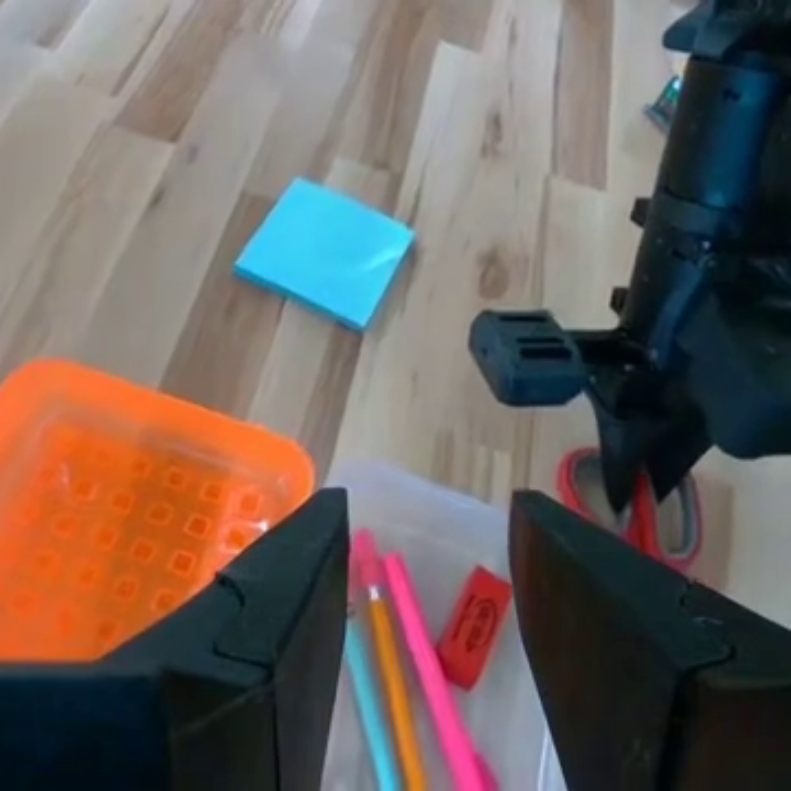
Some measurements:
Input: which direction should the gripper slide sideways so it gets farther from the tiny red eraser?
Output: left
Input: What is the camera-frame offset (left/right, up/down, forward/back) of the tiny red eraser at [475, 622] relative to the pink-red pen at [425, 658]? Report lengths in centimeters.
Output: right 2.3 cm / up 1.2 cm / forward 1.0 cm
